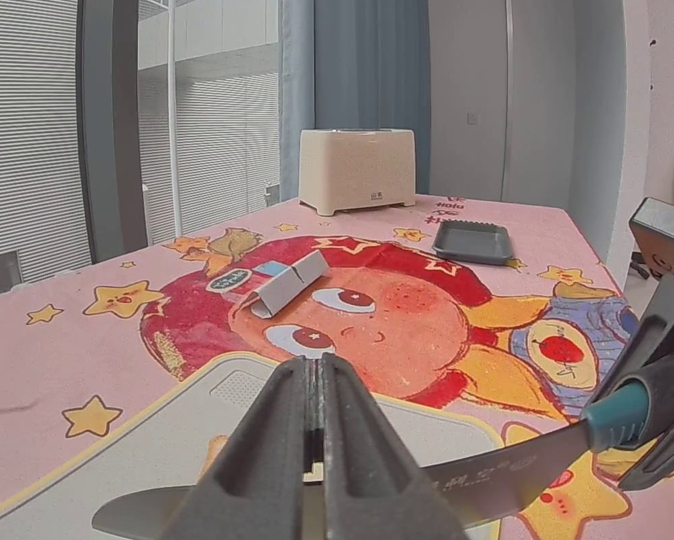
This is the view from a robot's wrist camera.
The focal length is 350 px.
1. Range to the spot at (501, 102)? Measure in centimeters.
approximately 229.9 centimeters
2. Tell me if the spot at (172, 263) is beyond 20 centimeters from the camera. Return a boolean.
true
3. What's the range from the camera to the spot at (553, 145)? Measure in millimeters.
approximately 2256 millimeters
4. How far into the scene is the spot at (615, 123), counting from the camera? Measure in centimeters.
approximately 133.8 centimeters
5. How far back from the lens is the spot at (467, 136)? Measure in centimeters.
approximately 249.6 centimeters
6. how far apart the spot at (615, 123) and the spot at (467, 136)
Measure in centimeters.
approximately 126.0 centimeters
